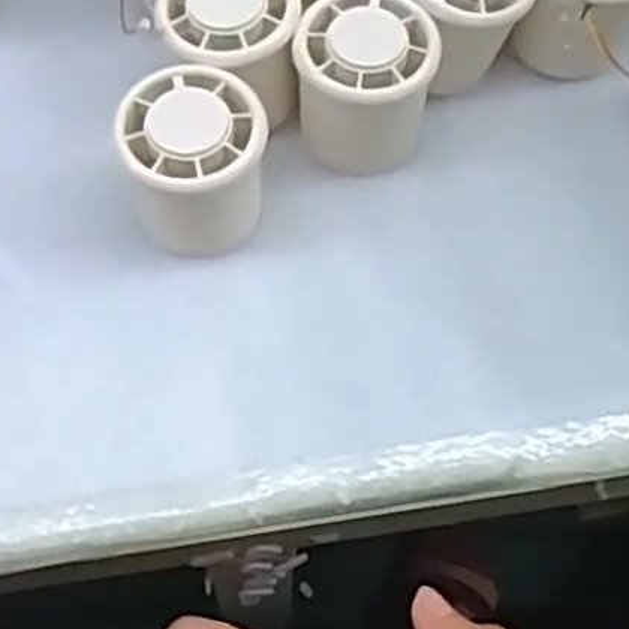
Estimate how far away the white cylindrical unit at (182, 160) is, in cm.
39.2
